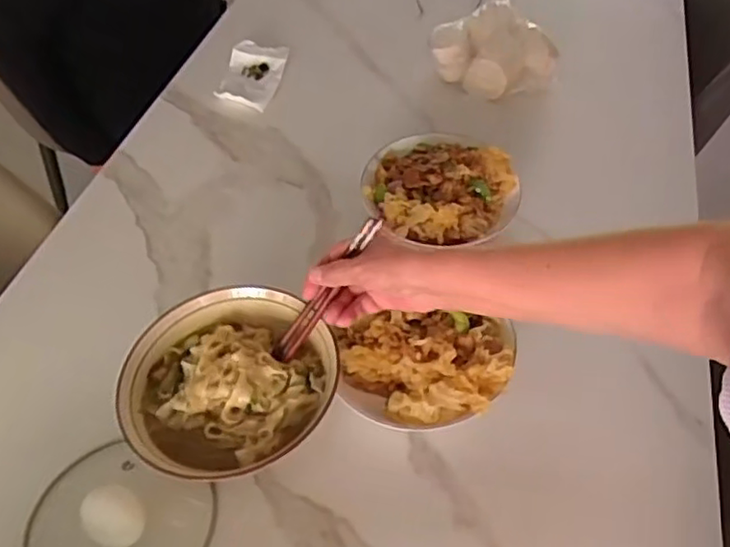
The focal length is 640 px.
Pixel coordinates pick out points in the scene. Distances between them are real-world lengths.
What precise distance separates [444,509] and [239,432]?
0.199 metres

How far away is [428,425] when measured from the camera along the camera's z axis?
610mm

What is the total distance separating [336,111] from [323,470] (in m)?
0.606

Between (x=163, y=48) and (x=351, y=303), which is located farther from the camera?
(x=163, y=48)

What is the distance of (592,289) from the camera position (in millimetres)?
444

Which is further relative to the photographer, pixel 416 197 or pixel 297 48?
pixel 297 48

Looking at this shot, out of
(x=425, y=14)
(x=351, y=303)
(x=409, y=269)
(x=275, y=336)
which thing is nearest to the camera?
(x=409, y=269)

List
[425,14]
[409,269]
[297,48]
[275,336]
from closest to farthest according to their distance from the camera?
1. [409,269]
2. [275,336]
3. [297,48]
4. [425,14]

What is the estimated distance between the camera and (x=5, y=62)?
122.8cm

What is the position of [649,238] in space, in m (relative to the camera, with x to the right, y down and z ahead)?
(0.198, -0.025, 0.426)

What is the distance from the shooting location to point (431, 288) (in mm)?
524

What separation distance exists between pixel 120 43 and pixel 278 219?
65.1cm

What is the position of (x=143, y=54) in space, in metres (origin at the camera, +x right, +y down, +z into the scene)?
(-0.418, -0.419, 1.275)

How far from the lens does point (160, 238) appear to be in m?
0.819

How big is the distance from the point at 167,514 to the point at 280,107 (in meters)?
0.583

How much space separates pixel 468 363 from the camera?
0.642m

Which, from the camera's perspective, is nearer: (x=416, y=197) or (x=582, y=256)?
(x=582, y=256)

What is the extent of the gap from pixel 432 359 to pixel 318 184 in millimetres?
327

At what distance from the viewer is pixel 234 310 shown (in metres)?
0.660

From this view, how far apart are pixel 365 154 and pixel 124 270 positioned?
409 mm

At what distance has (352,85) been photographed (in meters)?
1.033

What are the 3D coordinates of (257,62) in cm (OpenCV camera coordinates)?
(-16.6, -33.2, 102.8)

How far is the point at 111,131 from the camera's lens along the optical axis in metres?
1.325
